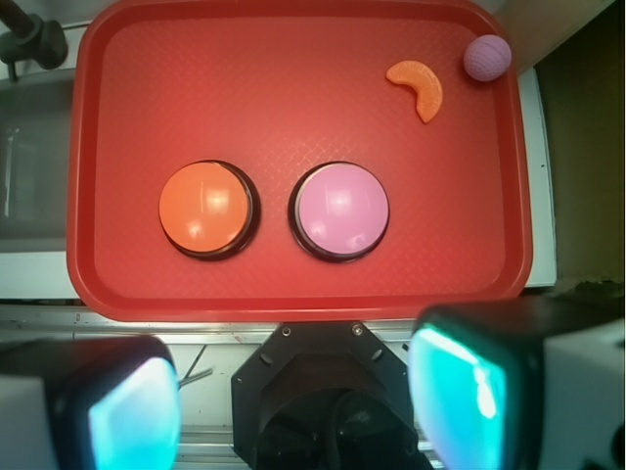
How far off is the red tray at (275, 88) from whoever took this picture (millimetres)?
293 mm
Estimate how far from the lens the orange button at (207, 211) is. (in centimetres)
26.0 cm
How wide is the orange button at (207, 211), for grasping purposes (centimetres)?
8.1 cm
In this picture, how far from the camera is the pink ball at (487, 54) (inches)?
10.6 in
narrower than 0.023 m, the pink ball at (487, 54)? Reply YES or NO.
NO
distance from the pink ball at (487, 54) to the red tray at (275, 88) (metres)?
0.192 m
